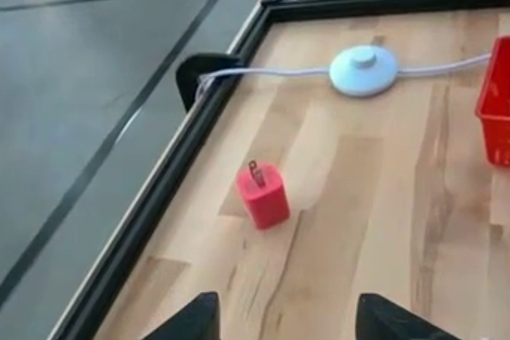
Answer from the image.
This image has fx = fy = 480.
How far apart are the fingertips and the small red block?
Roughly 277 mm.

